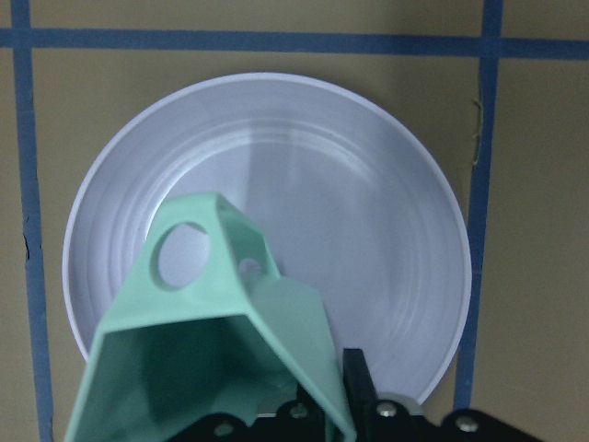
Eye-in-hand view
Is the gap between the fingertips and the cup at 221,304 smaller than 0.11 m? Yes
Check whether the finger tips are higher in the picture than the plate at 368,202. No.
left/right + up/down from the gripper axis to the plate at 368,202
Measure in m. It's 0.024 m right and 0.061 m up in the gripper's frame.
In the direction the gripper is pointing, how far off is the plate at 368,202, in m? 0.069 m forward.
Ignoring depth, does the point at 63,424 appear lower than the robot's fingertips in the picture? Yes.
